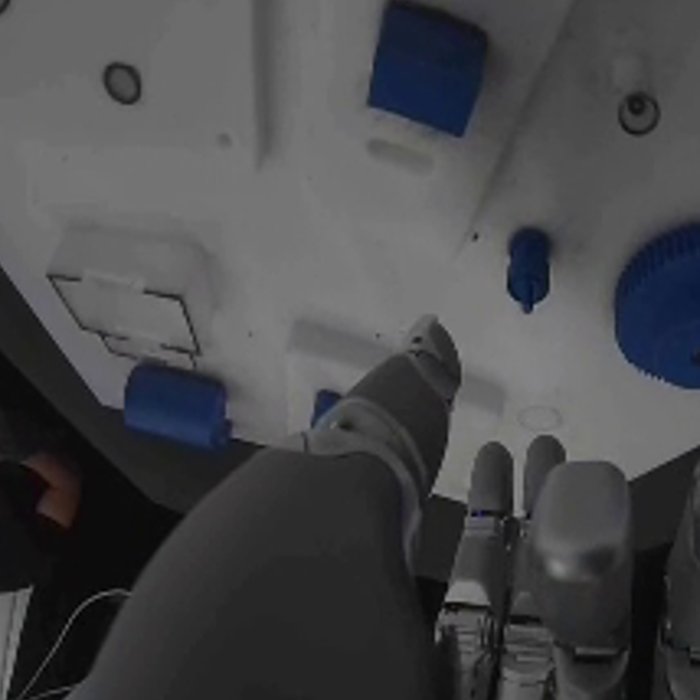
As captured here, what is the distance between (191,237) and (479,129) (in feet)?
0.389

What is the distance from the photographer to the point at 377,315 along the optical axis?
0.192 m

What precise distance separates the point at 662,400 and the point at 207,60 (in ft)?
0.633

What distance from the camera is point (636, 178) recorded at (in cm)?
10.8

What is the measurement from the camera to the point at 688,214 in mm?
107

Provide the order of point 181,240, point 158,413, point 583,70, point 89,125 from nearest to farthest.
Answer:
point 583,70, point 89,125, point 181,240, point 158,413

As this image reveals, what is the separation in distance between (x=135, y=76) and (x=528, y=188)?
114 millimetres

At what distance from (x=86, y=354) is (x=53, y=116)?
18.8 cm

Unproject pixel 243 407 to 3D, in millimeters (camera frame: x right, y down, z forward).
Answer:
(-73, 29, 301)

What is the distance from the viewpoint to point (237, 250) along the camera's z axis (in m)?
0.180

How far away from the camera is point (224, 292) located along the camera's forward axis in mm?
204

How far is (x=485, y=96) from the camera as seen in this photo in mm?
102

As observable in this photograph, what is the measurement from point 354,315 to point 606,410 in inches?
4.70

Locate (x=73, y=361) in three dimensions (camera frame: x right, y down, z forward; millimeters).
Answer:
(-202, -5, 297)

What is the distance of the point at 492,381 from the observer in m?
0.200

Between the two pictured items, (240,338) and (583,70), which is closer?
(583,70)

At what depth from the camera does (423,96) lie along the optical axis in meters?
0.089

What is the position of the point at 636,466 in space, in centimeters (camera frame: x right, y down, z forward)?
(15.5, 4.2, 20.4)

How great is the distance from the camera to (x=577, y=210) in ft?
0.409

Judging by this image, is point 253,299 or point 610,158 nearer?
point 610,158

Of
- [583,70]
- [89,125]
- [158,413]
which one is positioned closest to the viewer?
[583,70]

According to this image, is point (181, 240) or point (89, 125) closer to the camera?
point (89, 125)
